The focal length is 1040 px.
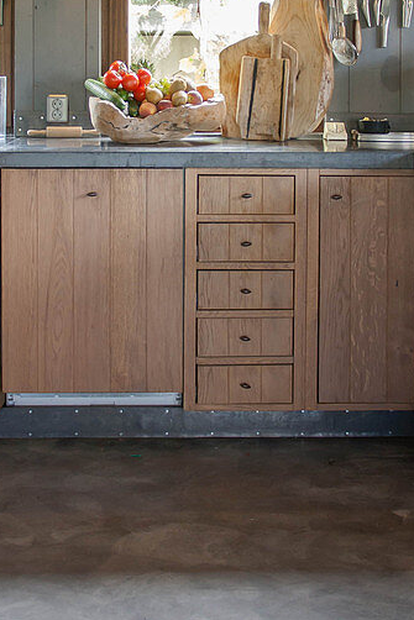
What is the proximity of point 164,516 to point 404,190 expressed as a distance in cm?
134

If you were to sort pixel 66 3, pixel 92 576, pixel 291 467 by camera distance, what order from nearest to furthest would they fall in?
pixel 92 576 → pixel 291 467 → pixel 66 3

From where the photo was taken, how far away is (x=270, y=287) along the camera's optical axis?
3.48 meters

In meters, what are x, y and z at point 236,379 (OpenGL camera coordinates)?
(0.10, -0.23, -3.54)

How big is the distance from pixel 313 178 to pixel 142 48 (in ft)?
3.58

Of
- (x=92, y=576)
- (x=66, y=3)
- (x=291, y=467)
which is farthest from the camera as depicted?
(x=66, y=3)

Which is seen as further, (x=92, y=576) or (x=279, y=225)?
(x=279, y=225)

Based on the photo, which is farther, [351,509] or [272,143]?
[272,143]

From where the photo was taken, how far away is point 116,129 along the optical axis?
3.65m

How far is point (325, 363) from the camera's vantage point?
3.54 metres

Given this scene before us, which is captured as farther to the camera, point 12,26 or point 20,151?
point 12,26

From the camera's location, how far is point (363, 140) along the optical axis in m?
3.67

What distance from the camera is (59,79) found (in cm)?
401

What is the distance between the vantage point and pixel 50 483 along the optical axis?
3186 mm

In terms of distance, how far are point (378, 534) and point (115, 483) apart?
2.66 ft

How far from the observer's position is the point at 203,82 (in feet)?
13.5

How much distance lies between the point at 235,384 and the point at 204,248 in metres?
0.47

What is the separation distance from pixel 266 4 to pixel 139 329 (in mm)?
1396

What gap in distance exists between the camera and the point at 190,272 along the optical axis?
11.3 feet

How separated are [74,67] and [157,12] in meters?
0.41

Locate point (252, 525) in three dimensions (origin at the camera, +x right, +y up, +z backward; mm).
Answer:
(122, -571, -2877)

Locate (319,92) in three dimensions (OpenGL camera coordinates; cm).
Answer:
(43, 83, -389)

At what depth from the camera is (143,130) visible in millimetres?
3636
